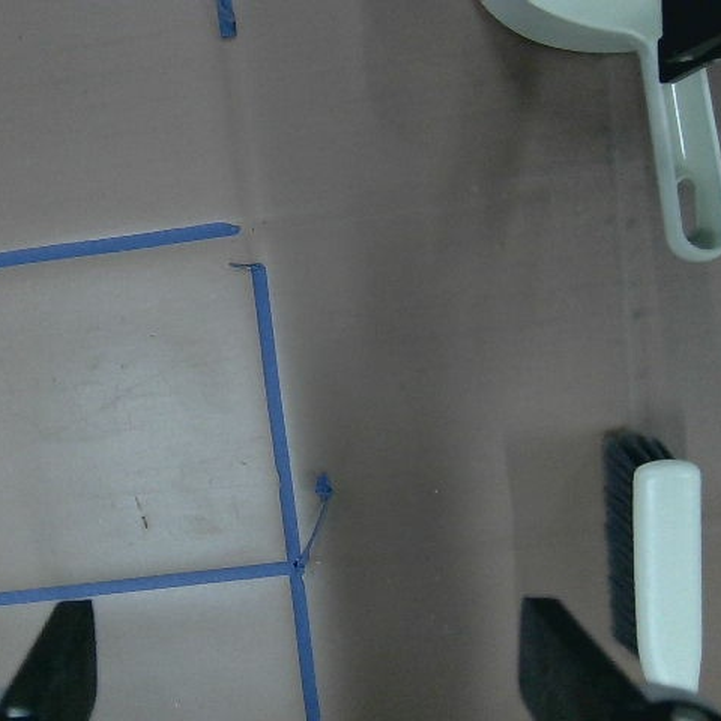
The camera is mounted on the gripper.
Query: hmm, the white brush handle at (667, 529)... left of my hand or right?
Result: right
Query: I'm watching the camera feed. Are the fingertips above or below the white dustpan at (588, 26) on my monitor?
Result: below
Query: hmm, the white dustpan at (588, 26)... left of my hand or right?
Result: right
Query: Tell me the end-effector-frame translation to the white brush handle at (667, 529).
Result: right 9.1 inches, down 2.8 inches, forward 10.0 inches
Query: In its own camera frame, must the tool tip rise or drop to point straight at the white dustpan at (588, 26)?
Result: up
